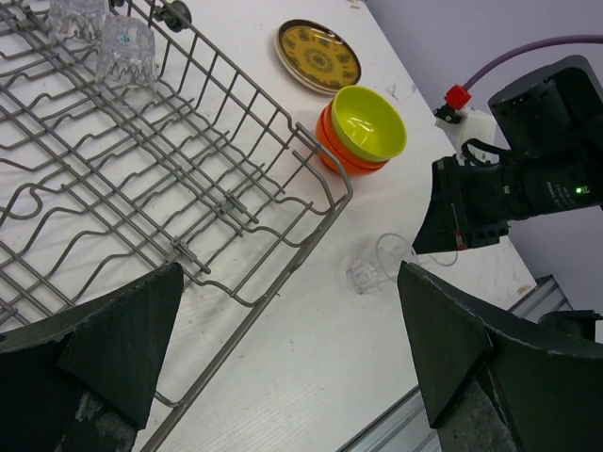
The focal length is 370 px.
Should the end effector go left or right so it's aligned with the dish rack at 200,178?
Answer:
left
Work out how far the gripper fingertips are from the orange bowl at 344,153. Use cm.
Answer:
34.2
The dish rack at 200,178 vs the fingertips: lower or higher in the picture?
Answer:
higher
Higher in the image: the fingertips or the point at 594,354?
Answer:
the fingertips
